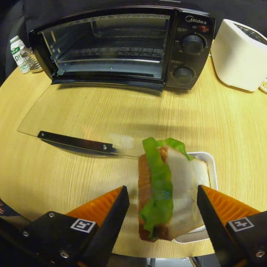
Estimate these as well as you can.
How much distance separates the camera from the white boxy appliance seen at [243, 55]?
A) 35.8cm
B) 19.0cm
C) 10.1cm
B) 19.0cm
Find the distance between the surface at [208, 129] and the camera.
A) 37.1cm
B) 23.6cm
B) 23.6cm
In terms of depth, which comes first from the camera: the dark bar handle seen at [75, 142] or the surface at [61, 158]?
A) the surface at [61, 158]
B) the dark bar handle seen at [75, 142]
B) the dark bar handle seen at [75, 142]
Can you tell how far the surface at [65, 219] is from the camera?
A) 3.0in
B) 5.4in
A) 3.0in
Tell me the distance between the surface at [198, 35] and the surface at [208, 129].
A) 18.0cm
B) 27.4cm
A) 18.0cm
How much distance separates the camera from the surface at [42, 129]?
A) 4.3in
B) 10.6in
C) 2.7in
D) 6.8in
B) 10.6in
